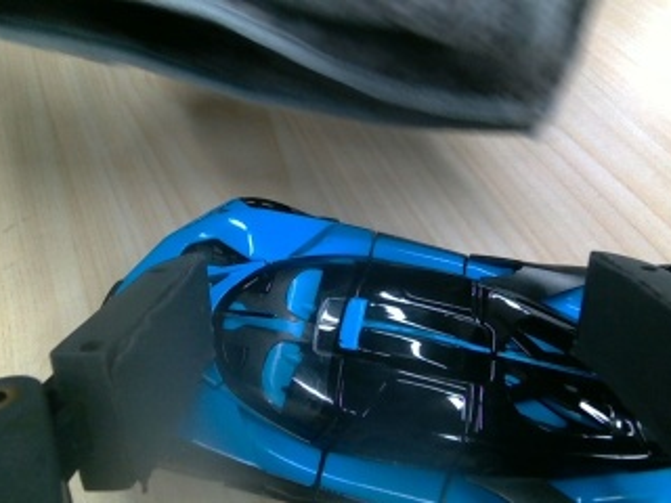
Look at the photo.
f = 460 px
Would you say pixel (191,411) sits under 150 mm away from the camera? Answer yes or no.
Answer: yes
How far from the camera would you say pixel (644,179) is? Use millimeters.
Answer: Approximately 164 mm.
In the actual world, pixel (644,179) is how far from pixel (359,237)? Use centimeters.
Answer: About 12.0 cm.
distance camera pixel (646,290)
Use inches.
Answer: 2.7 in or so.
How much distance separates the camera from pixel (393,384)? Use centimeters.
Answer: Estimated at 8.9 cm.
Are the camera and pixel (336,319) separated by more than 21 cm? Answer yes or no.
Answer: no
